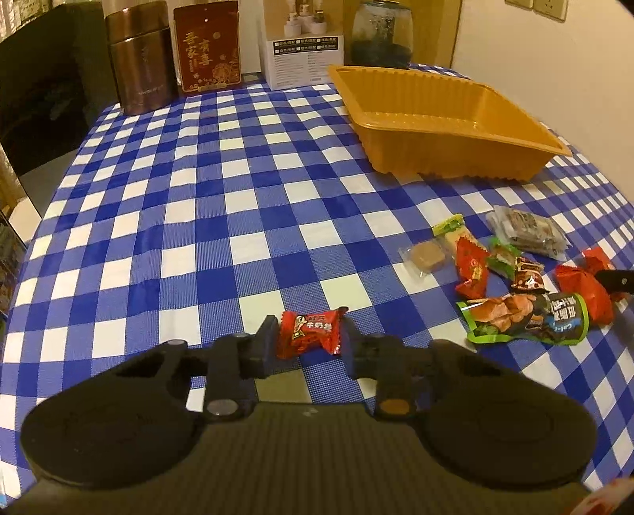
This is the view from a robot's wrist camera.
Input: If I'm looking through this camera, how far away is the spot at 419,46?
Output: 57.4 centimeters
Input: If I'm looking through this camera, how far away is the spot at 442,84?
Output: 35.6 centimeters
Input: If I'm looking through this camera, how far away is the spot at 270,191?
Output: 26.1 centimeters
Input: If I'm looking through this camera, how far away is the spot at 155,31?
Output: 32.4 centimeters
